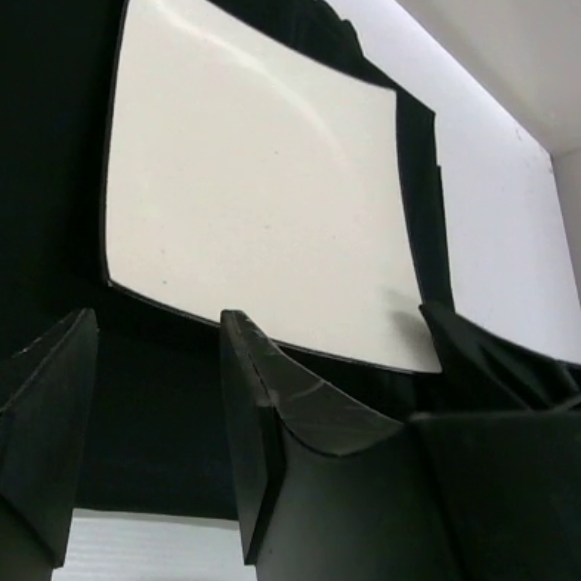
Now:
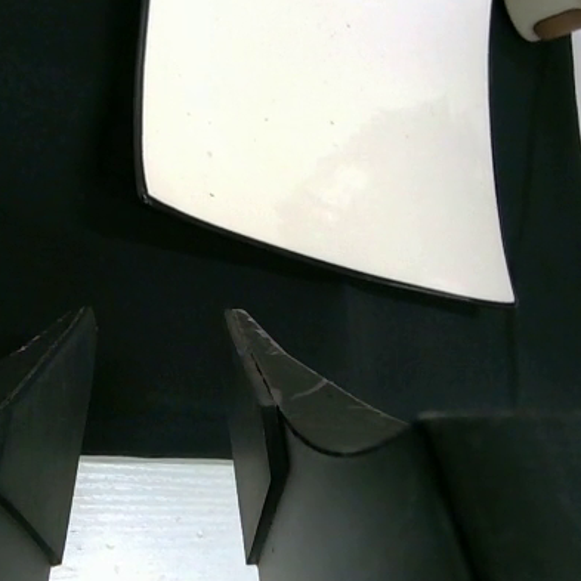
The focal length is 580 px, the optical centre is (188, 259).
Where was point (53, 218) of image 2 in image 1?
[33, 297]
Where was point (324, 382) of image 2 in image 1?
on the gripper
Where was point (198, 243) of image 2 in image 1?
[152, 323]
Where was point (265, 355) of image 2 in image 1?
on the gripper
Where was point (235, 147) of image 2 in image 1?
[186, 244]
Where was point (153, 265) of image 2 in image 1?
[113, 340]
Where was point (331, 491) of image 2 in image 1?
on the gripper
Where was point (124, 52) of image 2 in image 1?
[98, 163]
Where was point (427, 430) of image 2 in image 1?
on the gripper
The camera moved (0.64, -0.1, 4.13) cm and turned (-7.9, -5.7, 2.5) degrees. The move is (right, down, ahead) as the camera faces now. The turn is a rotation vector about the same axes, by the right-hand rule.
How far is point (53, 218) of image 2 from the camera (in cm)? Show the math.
Same point in image 1: (33, 297)
Lens distortion: small
Without the rotation = (33, 297) rotated by (7.9, 5.7, -2.5) degrees = (94, 222)
Parallax in x = 94 - 53 = 41 px
Pixels from centre = 94 - 188 = -94 px
Depth = (focal length * move right - pixels from centre * move ahead) / parallax = (580 * 0.64 - (-94) * 4.13) / 41 = (371.2 - (-388.22)) / 41 = 759.42 / 41 = 18.5 cm
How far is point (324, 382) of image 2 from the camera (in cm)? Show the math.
Same point in image 1: it moves with the camera, so can't triangulate
Estimated depth ≈ 9.7 cm
